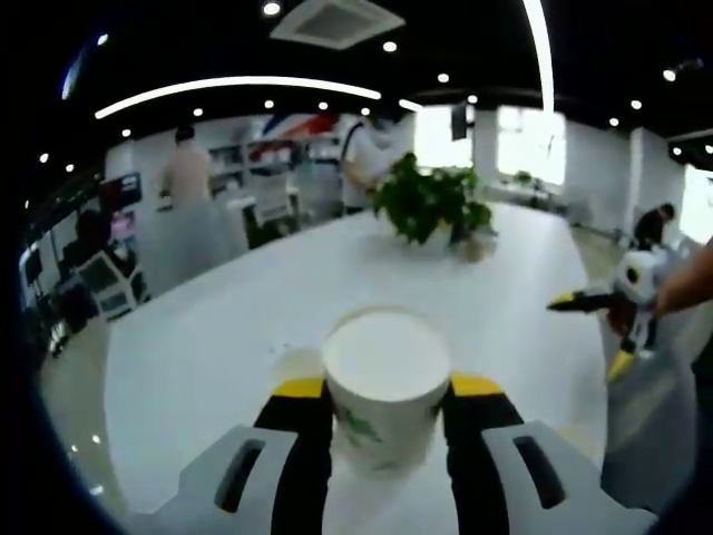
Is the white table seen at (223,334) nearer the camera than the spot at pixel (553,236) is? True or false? true
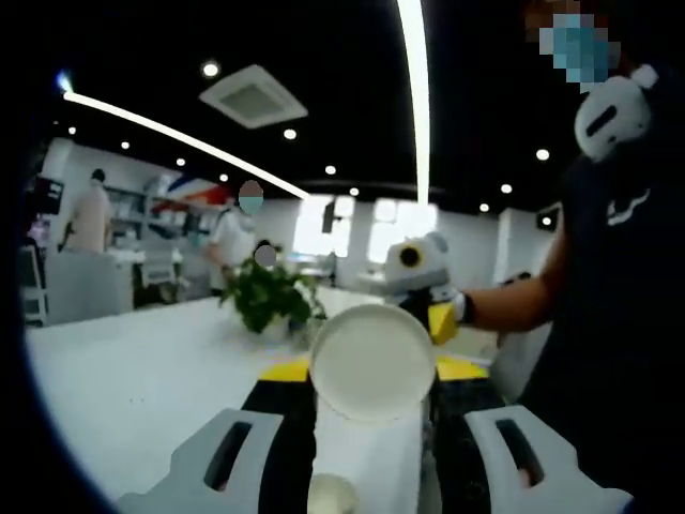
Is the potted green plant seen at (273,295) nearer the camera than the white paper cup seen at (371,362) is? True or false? false
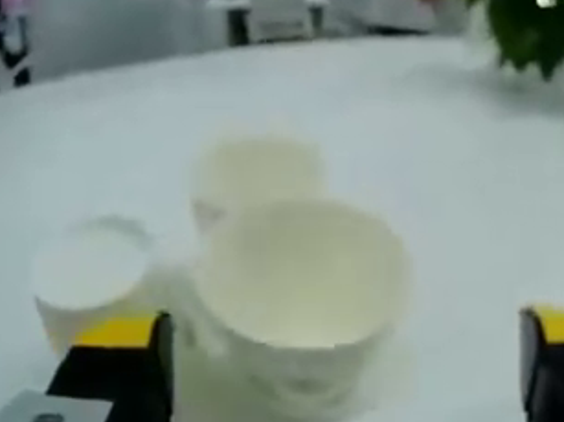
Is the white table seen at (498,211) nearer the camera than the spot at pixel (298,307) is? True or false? false
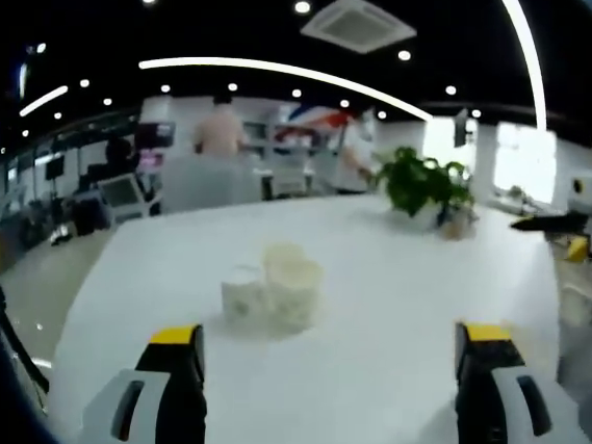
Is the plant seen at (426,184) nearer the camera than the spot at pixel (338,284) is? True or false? false
